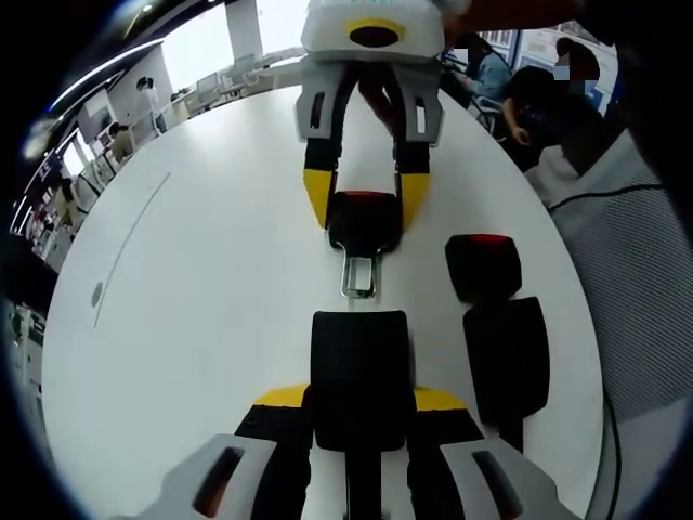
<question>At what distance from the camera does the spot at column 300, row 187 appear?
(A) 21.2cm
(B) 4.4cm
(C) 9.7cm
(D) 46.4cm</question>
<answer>(A)</answer>
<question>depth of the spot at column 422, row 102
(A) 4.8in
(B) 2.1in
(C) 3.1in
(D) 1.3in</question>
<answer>(A)</answer>
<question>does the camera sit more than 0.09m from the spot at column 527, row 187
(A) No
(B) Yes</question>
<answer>(B)</answer>
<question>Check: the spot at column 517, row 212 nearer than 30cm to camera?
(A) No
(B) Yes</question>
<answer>(B)</answer>
